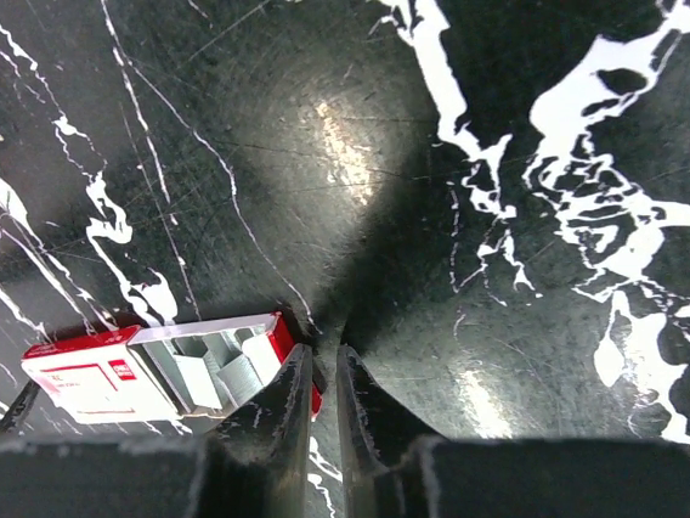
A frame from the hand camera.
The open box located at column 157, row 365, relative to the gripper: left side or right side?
left
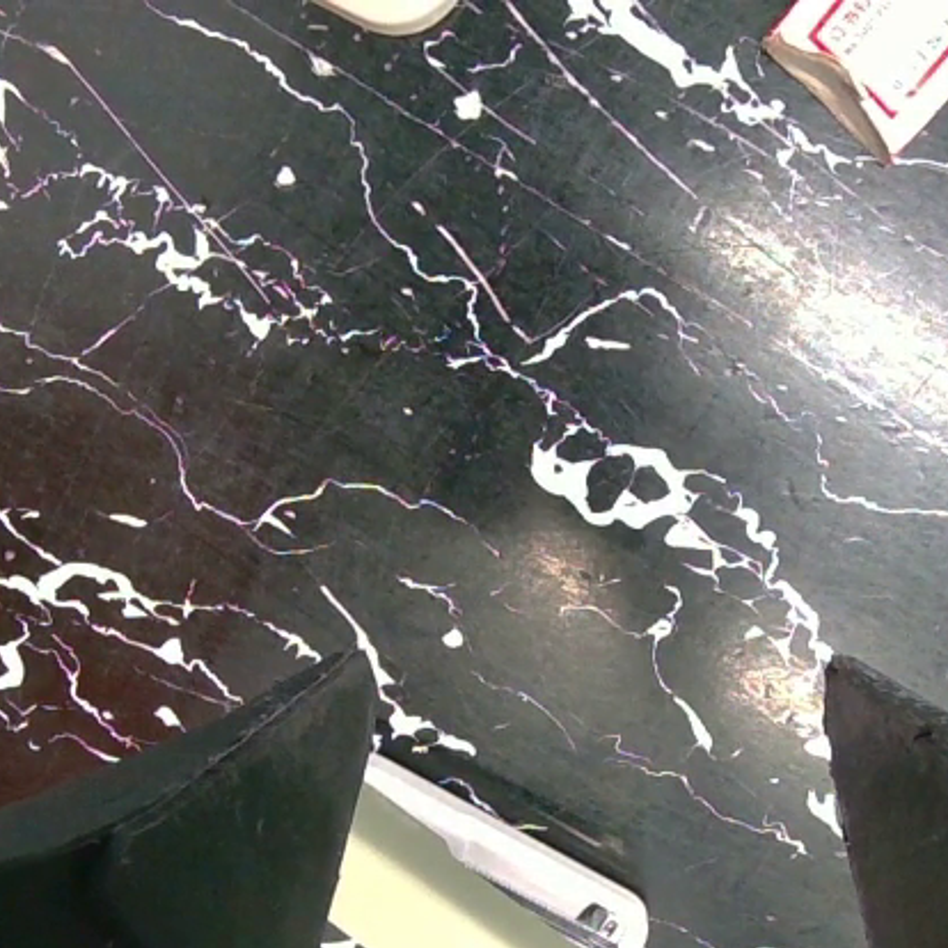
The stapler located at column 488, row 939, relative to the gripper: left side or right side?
left
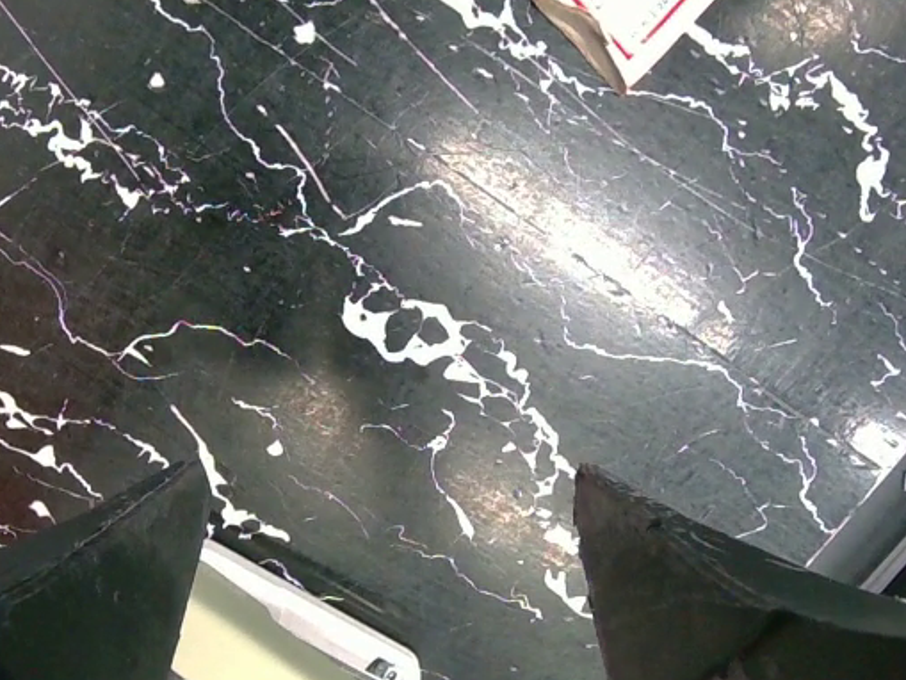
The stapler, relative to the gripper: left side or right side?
left
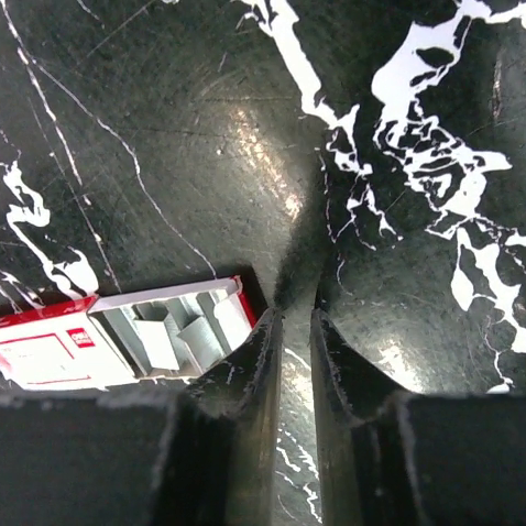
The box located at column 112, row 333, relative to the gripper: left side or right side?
left
